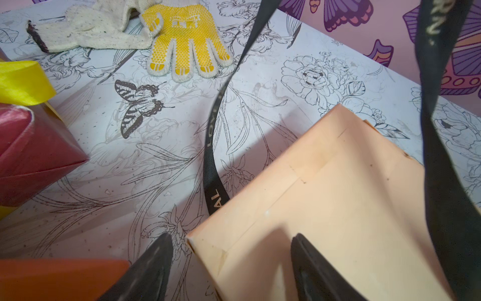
Please report the left/right offset of the glove @ (188, 39) from the gripper. Tell me briefly.
7.1 cm left or so.

Is moving up or moving down in the wrist cam view what aims the gripper at the glove @ (188, 39)? Answer in a sentence.
Camera frame says up.

I want to know how far the glove @ (188, 39) is from the camera. Answer in a sentence.
I'd say 27.2 cm.

